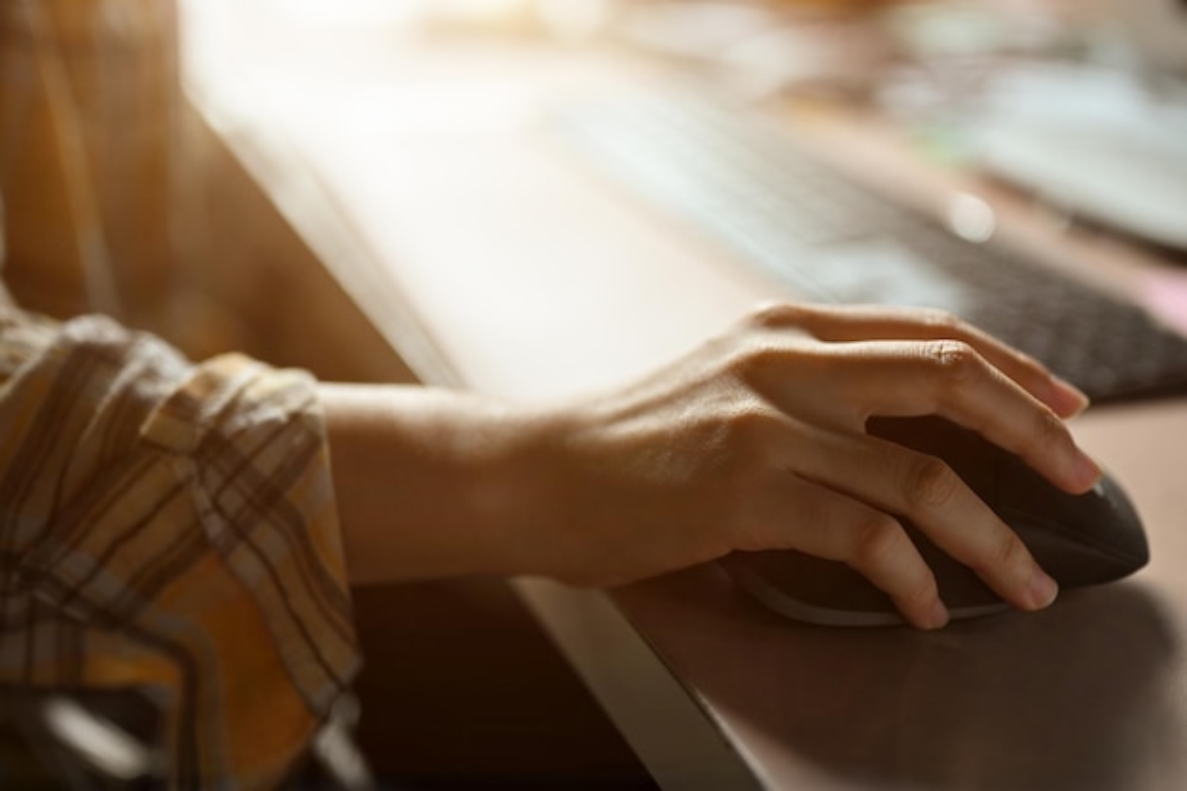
Check whether the distance from the camera to the black computer mouse near [998, 482] exceeds 10 inches. Answer in JSON.
=> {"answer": true}
I want to know how far the black computer mouse near [998, 482] is from the surface at [484, 543]. Report lengths in inches. No need to be exact. Answer in JSON.
=> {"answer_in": 6}
What distance is there between the surface at [603, 640] and the surface at [224, 518]? Report lengths in inches. No need to be exact. Answer in JSON.
=> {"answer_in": 4}
Tell me how far into the scene the surface at [922, 560] sits, measured from the camera. Report lengths in inches. No need to be exact. Answer in JSON.
=> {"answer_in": 21}
How far does the camera sit from the surface at [484, 543]? Report lengths in inches. No need to be exact. Answer in JSON.
=> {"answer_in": 23}
